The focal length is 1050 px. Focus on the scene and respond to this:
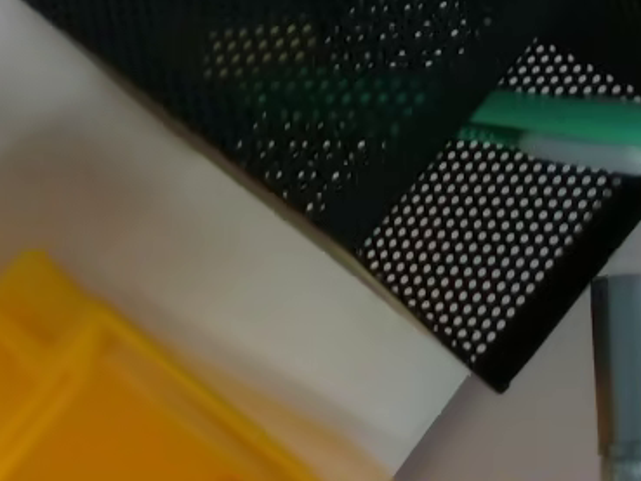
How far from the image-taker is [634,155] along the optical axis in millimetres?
205

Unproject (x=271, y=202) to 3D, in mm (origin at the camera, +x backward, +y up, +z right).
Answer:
(-183, 7, -8)

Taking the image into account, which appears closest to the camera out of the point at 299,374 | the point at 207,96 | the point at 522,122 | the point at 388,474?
the point at 207,96

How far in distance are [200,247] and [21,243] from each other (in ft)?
0.180

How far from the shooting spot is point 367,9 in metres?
0.176

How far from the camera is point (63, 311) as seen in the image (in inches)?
8.20

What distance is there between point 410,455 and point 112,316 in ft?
0.844

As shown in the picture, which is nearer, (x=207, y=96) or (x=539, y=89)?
(x=207, y=96)

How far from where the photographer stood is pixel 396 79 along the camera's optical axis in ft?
0.548

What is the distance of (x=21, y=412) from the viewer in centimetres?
20.3

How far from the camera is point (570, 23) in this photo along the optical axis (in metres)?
0.213

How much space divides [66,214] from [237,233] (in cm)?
5.7

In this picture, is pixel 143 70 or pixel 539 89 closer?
pixel 143 70

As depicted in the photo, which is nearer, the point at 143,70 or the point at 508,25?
the point at 508,25

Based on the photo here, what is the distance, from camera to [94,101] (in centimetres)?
25.1

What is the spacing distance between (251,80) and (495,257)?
0.071 m

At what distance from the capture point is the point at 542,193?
0.732 ft

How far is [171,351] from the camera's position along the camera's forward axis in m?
0.311

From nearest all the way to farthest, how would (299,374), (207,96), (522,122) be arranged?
(207,96) < (522,122) < (299,374)

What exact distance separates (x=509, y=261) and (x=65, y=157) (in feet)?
0.355

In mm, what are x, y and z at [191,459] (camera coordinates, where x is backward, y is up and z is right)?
(-341, -70, -41)

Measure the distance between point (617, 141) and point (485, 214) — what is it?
0.112 ft

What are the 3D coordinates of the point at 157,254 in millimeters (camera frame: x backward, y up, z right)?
(-289, -4, -44)
